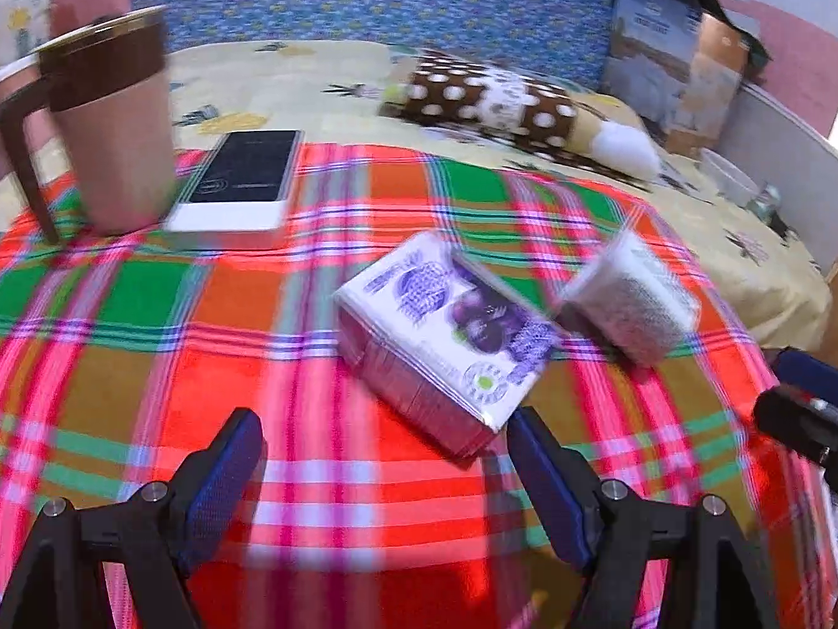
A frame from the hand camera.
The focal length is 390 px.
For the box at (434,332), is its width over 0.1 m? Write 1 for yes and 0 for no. 0
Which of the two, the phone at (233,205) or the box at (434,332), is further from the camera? the phone
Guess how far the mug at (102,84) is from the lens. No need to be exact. 13 cm
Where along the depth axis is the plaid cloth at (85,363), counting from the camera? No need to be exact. 13 cm
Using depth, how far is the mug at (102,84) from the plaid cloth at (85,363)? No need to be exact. 14 cm
